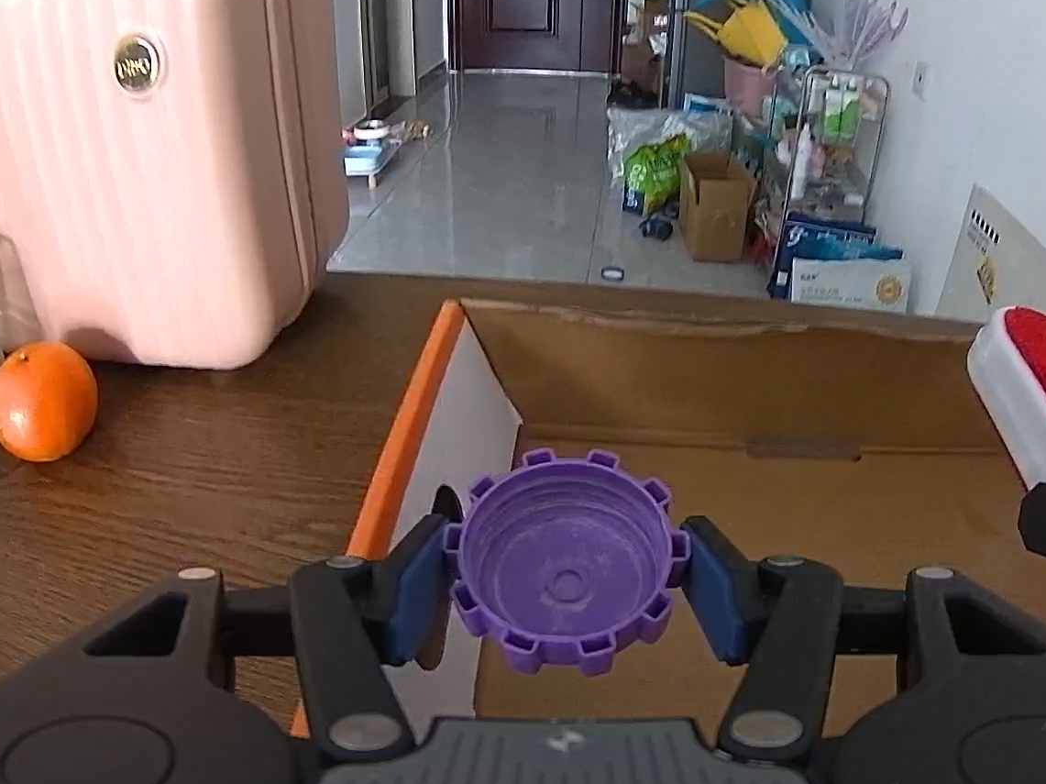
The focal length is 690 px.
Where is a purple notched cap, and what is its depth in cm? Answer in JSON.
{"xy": [568, 574], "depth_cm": 14.1}
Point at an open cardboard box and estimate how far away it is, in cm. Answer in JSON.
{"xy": [665, 340], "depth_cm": 28.2}
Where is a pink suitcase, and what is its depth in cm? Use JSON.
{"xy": [115, 148], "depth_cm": 25.3}
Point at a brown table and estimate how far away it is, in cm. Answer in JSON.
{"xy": [206, 469], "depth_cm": 28.6}
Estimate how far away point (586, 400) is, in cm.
30.2
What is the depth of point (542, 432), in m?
0.31
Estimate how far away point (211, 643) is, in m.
0.07
